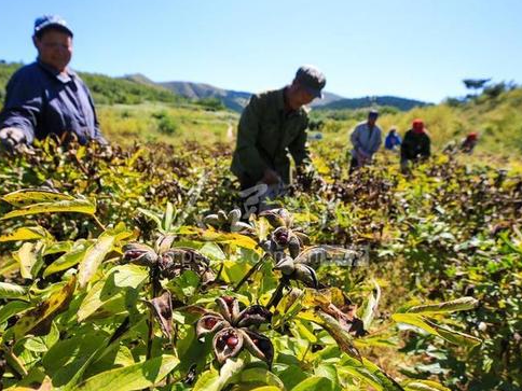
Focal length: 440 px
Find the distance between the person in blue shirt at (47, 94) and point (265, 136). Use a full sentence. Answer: A straight line from the person in blue shirt at (47, 94) to point (265, 136) would be 156 centimetres long.
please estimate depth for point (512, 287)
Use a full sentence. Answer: The estimated depth of point (512, 287) from the camera is 193 centimetres.
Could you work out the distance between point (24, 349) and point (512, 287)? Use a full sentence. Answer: A string stretched from point (24, 349) to point (512, 287) would measure 190 centimetres.
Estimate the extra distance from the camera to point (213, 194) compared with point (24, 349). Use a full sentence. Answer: The distance from the camera to point (213, 194) exceeds that to point (24, 349) by 218 centimetres.
